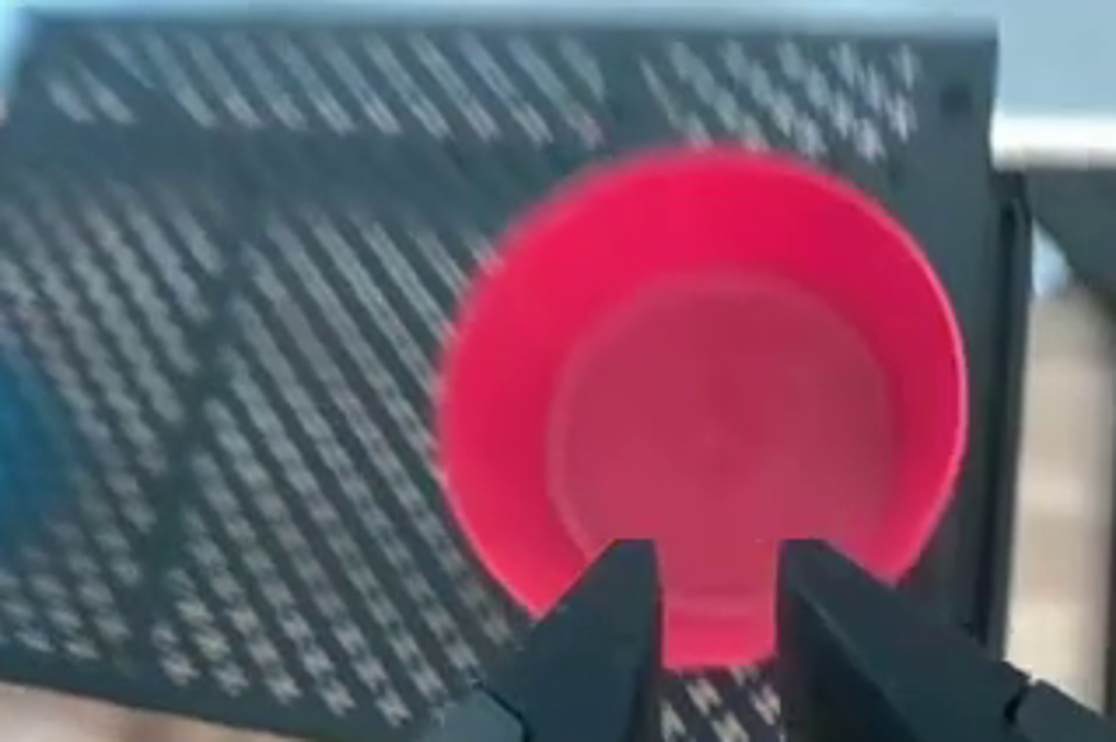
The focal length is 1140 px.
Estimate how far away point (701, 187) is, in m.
0.268
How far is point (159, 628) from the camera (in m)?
0.315
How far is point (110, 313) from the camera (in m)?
0.344
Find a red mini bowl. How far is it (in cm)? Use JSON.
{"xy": [704, 362], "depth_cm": 28.4}
